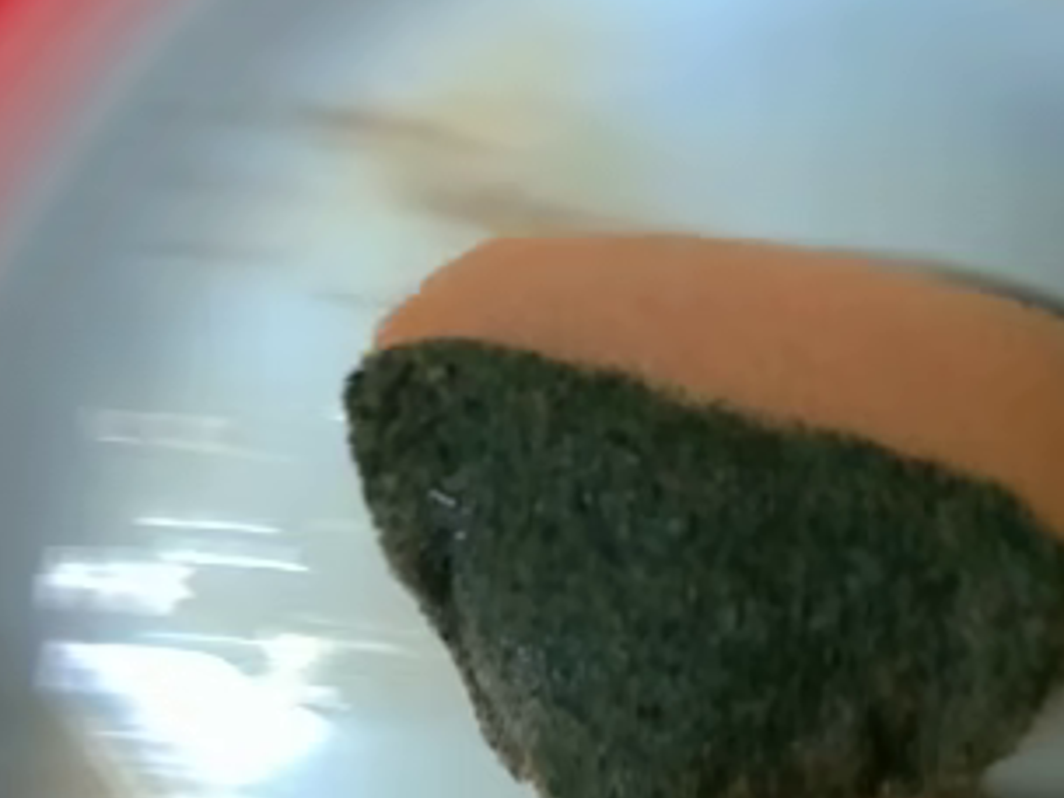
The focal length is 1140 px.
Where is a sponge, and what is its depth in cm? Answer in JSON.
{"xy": [771, 495], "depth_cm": 8.1}
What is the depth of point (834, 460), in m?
0.081
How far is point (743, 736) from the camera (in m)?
0.079
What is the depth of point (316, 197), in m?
0.108
